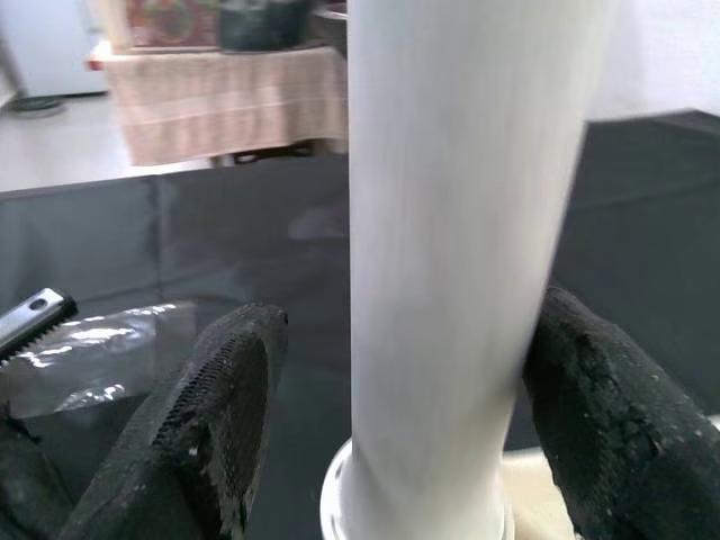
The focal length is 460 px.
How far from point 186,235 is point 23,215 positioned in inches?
5.25

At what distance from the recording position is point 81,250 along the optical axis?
1.067 ft

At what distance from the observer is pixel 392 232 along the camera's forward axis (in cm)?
6.7

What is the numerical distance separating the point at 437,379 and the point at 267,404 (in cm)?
3.2

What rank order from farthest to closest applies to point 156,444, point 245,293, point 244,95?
point 244,95 → point 245,293 → point 156,444

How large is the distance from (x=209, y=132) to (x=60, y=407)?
61.5cm

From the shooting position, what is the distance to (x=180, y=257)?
32.1 centimetres

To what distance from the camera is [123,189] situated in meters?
0.391

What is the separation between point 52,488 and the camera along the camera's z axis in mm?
160

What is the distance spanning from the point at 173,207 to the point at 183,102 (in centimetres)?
42.2

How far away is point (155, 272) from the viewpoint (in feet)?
1.006

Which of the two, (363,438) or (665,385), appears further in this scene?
(363,438)

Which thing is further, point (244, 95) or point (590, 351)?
point (244, 95)

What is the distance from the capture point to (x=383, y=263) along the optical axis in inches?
2.78

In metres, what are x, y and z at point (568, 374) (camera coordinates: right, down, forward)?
(0.034, 0.018, 0.073)

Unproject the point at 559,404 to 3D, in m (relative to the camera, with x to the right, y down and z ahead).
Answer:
(0.034, 0.023, 0.076)

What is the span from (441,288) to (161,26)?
0.771 metres

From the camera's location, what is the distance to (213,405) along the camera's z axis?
64 millimetres

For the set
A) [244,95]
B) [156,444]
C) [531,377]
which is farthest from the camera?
[244,95]

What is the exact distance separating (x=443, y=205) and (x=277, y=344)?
0.047m

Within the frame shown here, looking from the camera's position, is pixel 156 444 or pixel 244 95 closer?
pixel 156 444

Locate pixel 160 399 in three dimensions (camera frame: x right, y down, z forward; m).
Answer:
(-0.028, 0.019, 0.065)

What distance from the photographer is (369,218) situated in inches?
2.75
